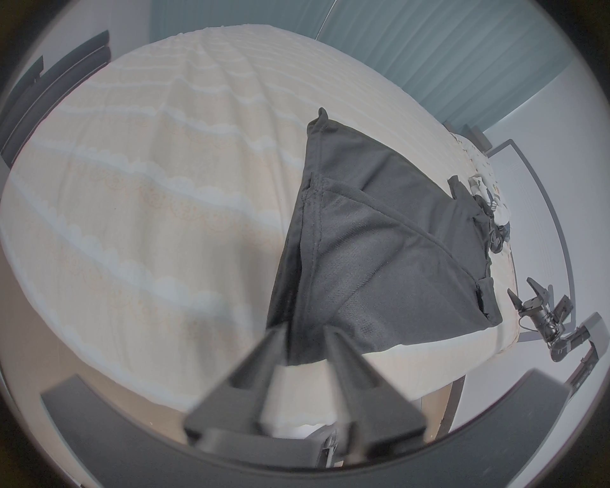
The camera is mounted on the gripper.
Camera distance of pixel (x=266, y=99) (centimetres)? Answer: About 17.3 cm.
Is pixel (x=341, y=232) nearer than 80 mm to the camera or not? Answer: No.
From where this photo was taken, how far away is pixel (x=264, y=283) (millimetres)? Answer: About 115 mm.
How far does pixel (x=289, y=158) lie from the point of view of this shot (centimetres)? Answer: About 15.6 cm.
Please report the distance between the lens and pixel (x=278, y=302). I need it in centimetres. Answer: About 11.4 cm.
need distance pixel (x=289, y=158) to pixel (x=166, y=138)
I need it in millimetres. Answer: About 127 mm.
